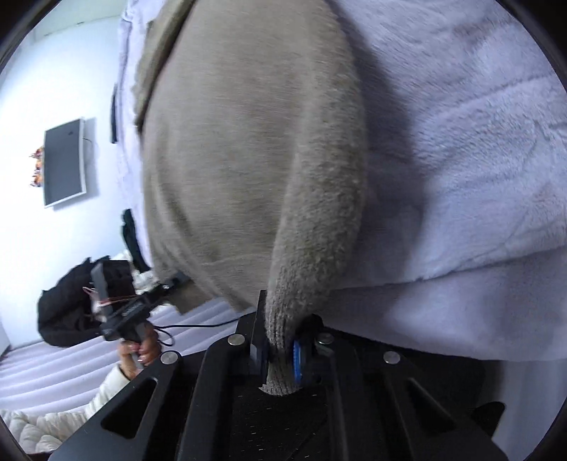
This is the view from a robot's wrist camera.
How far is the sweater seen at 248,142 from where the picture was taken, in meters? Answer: Approximately 0.085 m.
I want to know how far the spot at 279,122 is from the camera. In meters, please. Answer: Depth: 0.070 m.
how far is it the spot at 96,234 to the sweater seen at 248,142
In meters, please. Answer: They're about 1.588 m apart.
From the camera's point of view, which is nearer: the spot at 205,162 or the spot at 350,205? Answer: It looks like the spot at 350,205 is nearer.
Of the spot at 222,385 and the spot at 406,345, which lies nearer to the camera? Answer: The spot at 222,385 is the nearer one.
